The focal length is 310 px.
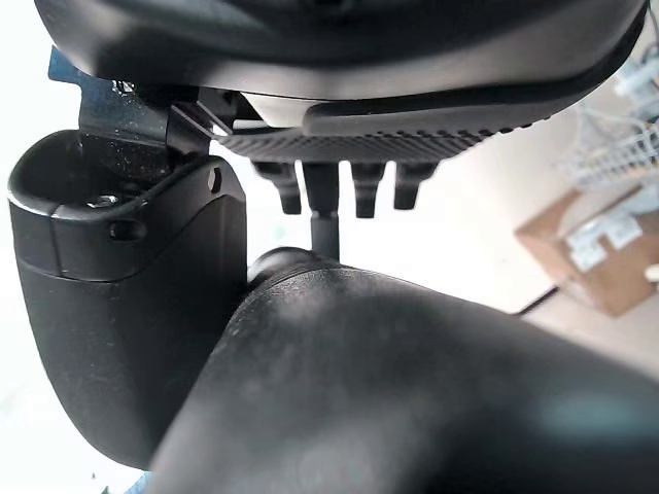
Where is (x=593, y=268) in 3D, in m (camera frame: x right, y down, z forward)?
(0.807, 0.035, 0.944)

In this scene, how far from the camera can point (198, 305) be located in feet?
0.235

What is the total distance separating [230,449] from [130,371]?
0.032 metres

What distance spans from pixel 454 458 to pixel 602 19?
0.083 m

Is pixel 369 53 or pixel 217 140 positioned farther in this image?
pixel 217 140

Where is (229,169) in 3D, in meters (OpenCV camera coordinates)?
(-0.022, -0.020, 0.071)

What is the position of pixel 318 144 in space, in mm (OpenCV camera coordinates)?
(-3, -31, 86)

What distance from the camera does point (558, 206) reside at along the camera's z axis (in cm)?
113.0

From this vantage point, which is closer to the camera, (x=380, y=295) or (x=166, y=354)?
(x=166, y=354)

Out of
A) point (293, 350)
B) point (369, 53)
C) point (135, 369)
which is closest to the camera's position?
point (369, 53)

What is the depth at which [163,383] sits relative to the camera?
2.79 inches

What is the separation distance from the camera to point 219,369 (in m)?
0.096

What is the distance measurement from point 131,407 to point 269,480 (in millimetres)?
35

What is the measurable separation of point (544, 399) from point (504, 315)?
3.0 centimetres

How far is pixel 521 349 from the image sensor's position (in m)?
0.080

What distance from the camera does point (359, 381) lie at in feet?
0.267

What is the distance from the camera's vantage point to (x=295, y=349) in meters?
0.092

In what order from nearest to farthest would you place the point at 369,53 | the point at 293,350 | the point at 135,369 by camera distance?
the point at 369,53, the point at 135,369, the point at 293,350

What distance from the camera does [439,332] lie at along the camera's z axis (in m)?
0.088

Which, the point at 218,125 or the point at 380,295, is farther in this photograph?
the point at 380,295

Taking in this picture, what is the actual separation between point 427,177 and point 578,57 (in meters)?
0.072

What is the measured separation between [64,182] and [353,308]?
7.6 centimetres

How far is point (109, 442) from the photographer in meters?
0.080
